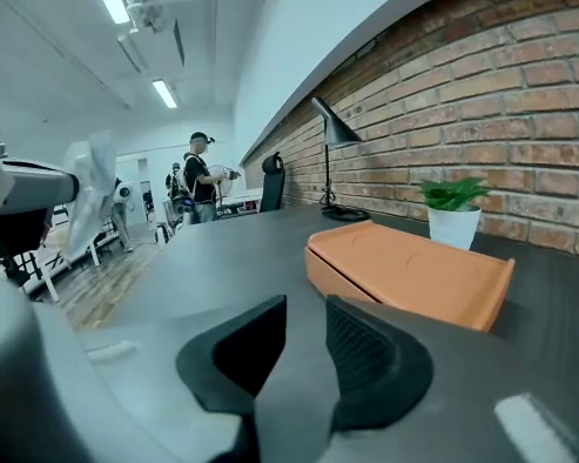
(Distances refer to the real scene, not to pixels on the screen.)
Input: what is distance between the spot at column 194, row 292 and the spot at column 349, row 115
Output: 34.6 inches
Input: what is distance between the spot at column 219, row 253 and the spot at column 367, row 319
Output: 18.8 inches
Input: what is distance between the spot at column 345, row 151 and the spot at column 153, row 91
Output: 190.9 inches
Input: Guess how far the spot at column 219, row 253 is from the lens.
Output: 19.4 inches
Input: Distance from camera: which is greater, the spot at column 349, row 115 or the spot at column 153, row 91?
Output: the spot at column 153, row 91
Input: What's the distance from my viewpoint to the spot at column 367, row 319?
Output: 3.0 inches
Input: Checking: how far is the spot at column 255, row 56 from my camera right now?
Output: 54.6 inches
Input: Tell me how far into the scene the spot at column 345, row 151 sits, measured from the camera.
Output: 30.8 inches
